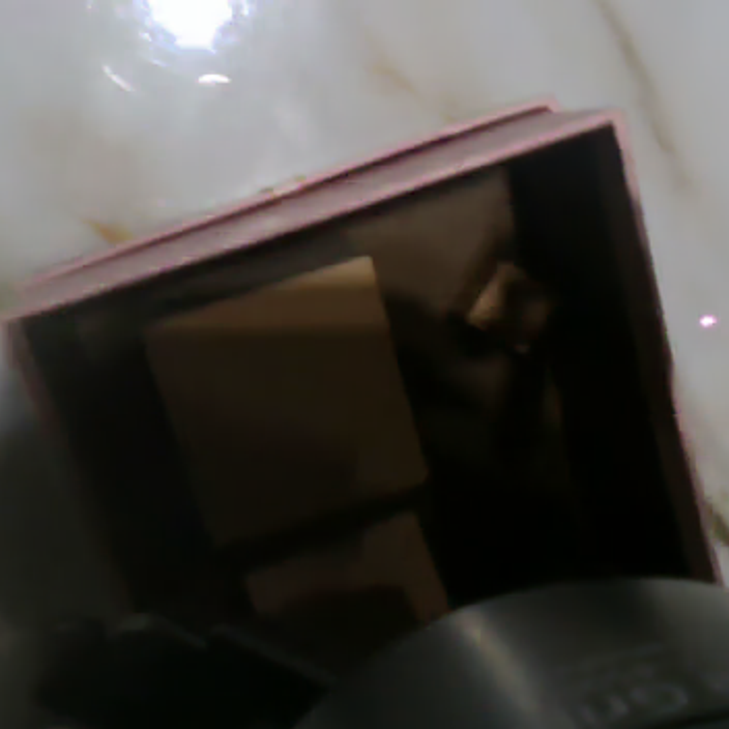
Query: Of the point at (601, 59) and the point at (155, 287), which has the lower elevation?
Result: The point at (601, 59)
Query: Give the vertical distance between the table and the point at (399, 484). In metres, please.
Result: 0.07m
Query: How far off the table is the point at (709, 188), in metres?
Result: 0.00m
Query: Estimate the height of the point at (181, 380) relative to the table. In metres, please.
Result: 0.07m
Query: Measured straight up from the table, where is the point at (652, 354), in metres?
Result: 0.07m
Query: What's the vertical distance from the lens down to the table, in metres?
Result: 0.28m
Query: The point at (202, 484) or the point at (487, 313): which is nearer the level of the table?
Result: The point at (487, 313)
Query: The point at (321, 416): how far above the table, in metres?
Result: 0.07m
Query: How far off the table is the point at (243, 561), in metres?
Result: 0.06m
